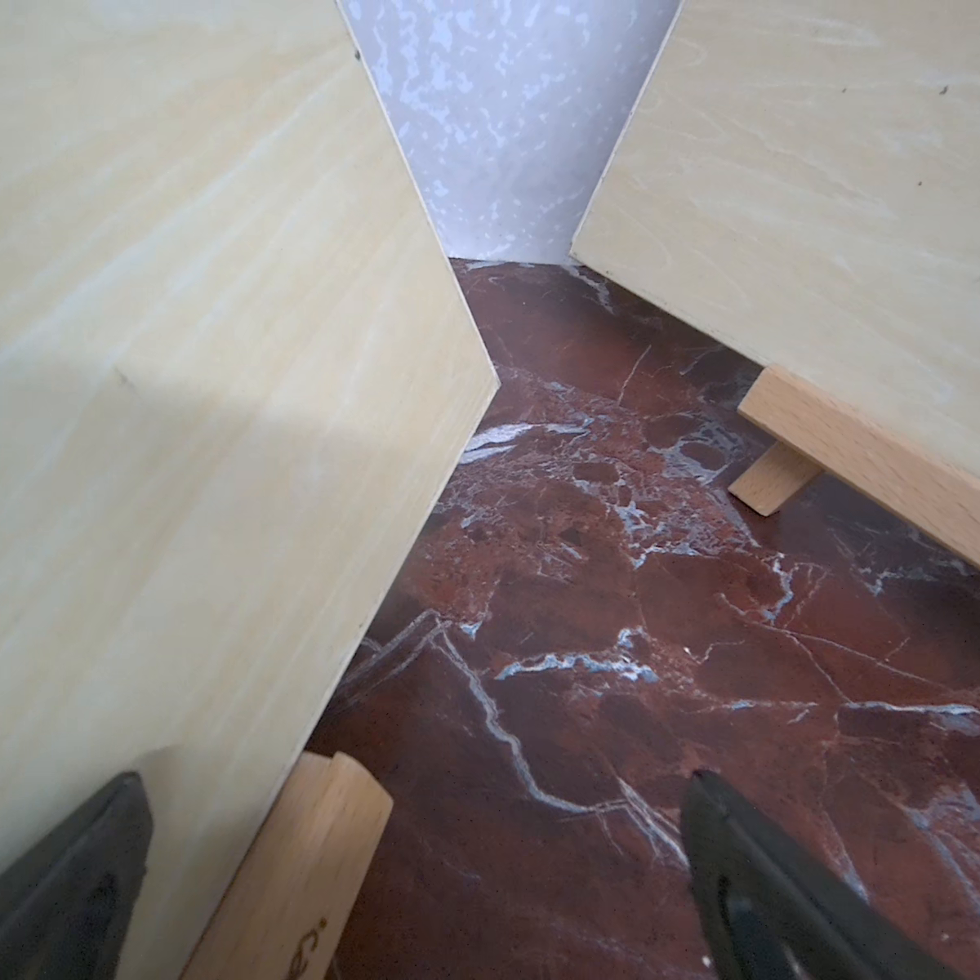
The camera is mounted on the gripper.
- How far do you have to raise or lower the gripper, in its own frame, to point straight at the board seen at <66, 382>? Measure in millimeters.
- Up 63 millimeters
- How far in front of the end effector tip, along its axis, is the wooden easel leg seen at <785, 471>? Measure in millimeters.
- Approximately 142 millimeters
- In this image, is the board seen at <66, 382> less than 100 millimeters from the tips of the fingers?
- Yes
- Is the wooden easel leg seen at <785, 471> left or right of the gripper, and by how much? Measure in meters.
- Right 0.152 meters
